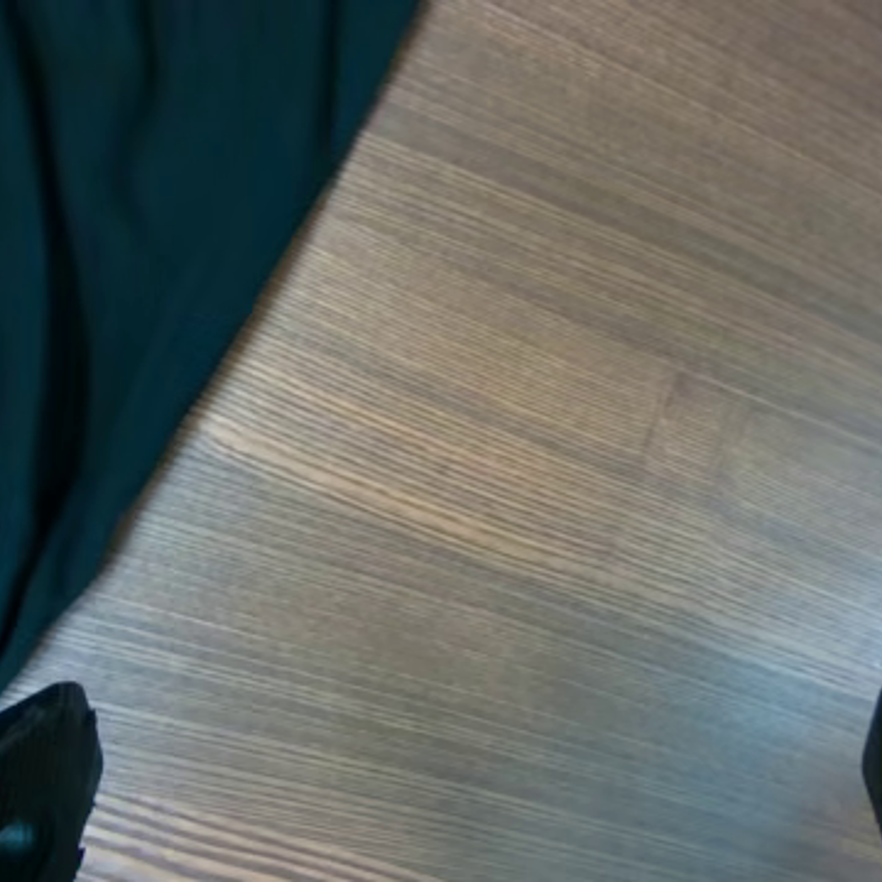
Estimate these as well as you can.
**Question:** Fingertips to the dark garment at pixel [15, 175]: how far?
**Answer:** It measures 10.0in.

